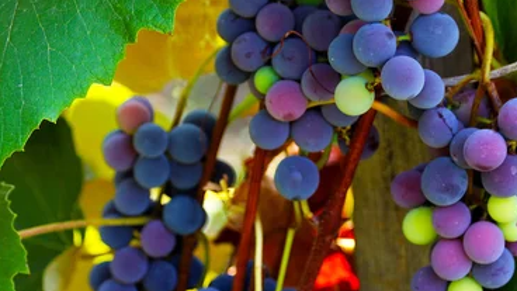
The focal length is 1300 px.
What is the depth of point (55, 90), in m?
0.436
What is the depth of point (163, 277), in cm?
52.2
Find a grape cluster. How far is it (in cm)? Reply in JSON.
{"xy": [492, 217], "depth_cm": 44.4}
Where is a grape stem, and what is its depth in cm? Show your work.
Location: (79, 225)
Edge pixels: (17, 232), (149, 218)
Apparent size = sqrt((149 - 17)^2 + (232 - 218)^2) = 133 px
Physical size: about 5.3 cm
Distance from the camera = focal length * physical size / apparent size = 1300 * 5.3 / 133 = 51.8 cm
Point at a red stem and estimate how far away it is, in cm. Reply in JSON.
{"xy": [203, 189], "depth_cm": 53.0}
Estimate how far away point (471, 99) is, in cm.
45.6
